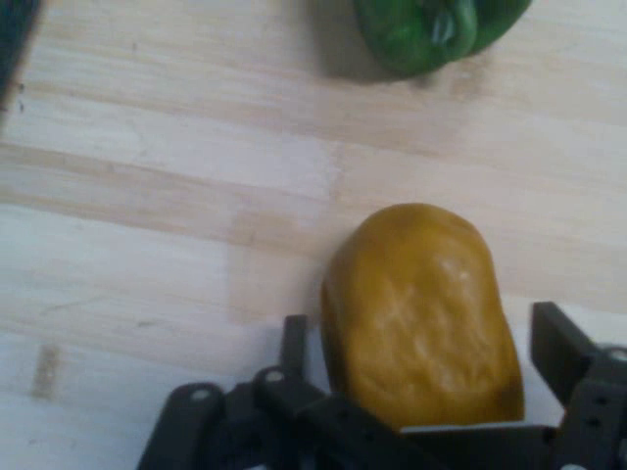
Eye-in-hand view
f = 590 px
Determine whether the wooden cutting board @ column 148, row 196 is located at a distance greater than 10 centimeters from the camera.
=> Yes
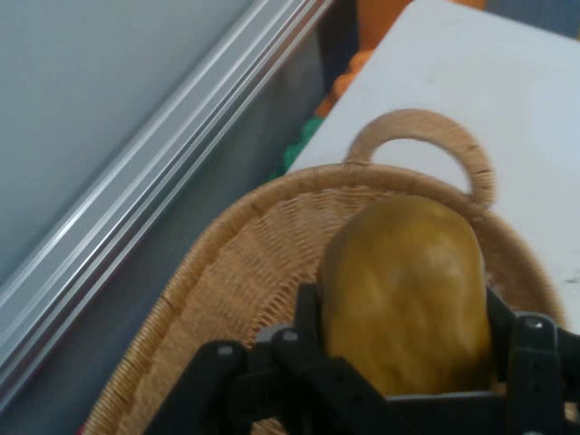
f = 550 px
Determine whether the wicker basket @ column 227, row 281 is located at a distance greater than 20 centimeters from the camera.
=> Yes
